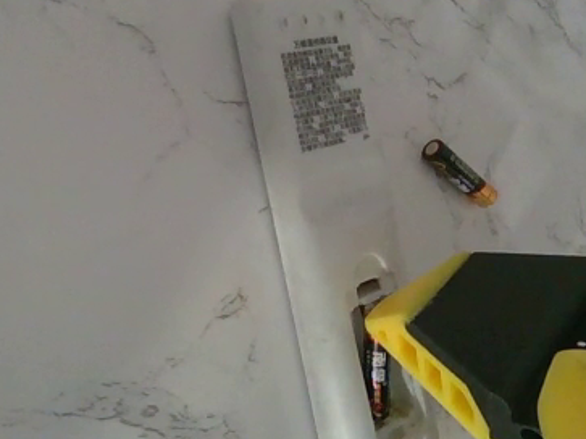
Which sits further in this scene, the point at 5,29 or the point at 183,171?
the point at 183,171

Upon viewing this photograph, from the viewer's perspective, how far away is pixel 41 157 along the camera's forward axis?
180mm

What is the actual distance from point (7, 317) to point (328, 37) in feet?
0.47

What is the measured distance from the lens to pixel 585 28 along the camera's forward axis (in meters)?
0.36

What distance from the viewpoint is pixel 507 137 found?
0.32 m

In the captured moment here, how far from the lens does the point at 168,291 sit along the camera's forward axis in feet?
0.68

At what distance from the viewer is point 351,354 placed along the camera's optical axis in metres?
0.23

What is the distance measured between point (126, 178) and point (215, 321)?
0.06m

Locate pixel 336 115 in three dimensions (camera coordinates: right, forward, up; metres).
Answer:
(0.015, 0.225, 0.037)

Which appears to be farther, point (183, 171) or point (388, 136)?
point (388, 136)

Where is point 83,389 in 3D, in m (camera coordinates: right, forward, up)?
(-0.064, 0.189, -0.052)

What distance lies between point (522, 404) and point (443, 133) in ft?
0.50

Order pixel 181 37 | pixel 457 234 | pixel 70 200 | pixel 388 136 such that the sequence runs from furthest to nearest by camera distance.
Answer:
pixel 457 234 > pixel 388 136 > pixel 181 37 > pixel 70 200

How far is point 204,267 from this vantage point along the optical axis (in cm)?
21.4

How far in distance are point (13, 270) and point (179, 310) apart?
56 mm

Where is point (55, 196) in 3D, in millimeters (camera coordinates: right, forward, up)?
(-71, 182, 7)

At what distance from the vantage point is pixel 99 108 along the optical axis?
191 millimetres

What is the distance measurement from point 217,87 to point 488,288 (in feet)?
0.35

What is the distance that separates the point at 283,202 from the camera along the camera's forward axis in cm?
22.5

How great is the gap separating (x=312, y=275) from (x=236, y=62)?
0.261 feet

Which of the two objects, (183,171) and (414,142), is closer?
(183,171)

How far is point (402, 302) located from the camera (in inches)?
7.80

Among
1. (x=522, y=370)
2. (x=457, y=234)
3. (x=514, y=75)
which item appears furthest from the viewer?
(x=514, y=75)
